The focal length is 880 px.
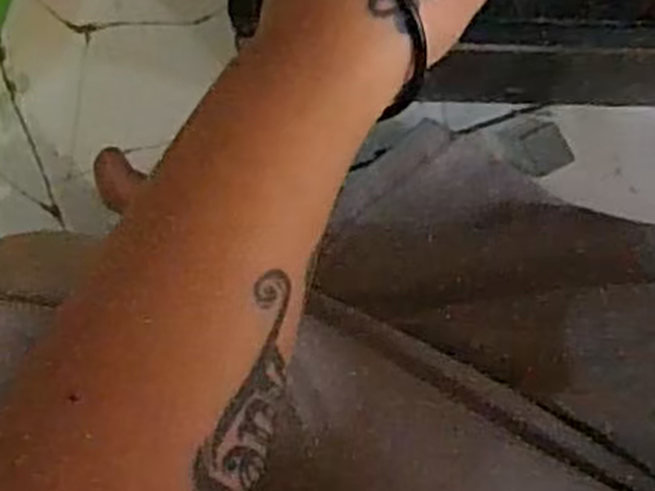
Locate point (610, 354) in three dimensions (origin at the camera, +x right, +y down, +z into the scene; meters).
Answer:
(0.114, 0.044, 0.367)

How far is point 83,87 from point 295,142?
10.45 inches

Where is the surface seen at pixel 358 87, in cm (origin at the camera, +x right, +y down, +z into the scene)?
(0.9, -4.6, 25.7)

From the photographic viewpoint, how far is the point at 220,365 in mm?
243

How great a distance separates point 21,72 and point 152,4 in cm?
8.1

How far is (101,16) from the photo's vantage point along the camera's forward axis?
476 mm

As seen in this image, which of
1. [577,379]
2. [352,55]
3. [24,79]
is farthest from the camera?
[24,79]

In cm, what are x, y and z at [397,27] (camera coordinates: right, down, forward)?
(2.0, -6.3, 25.7)

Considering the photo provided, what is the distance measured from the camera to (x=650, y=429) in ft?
1.168

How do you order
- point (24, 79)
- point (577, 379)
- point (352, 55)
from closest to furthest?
point (352, 55) < point (577, 379) < point (24, 79)

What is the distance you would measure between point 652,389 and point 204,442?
0.202 metres

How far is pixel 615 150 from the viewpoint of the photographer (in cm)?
47.2

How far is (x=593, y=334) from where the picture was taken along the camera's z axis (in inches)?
14.62

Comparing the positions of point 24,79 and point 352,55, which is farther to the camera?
point 24,79

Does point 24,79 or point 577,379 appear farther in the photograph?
point 24,79

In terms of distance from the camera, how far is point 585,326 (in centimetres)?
37.3

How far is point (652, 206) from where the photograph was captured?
0.471 meters

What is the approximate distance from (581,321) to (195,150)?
0.648ft

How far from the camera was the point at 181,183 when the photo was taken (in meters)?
0.249

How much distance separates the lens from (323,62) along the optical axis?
25.1 cm

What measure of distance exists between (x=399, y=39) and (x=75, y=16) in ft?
0.910

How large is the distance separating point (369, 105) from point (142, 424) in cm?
11.2
